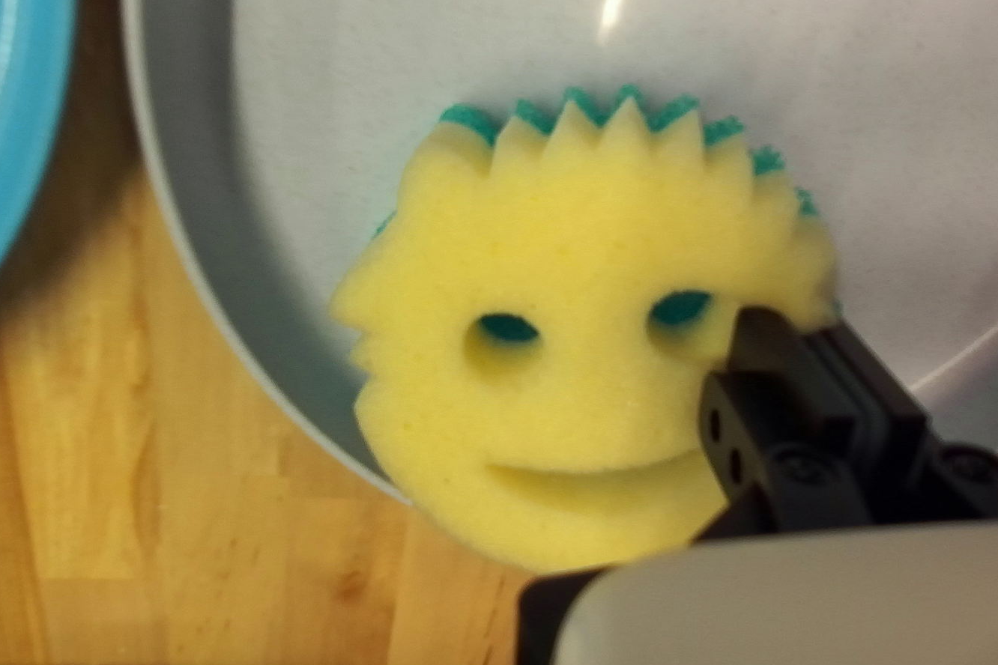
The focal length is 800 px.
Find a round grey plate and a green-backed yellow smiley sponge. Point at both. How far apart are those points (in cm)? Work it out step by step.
Round grey plate: at (979, 101), depth ≈ 18.5 cm
Green-backed yellow smiley sponge: at (575, 392), depth ≈ 15.7 cm
Gap across the image ≈ 11.9 cm
Depth gap = 18.5 − 15.7 = 2.8 cm
Total distance = √(gap across the image² + depth gap²) = √(11.9² + 2.8²) = 12.2 cm
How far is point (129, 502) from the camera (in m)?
0.222
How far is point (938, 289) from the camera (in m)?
0.210
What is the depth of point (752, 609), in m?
0.072
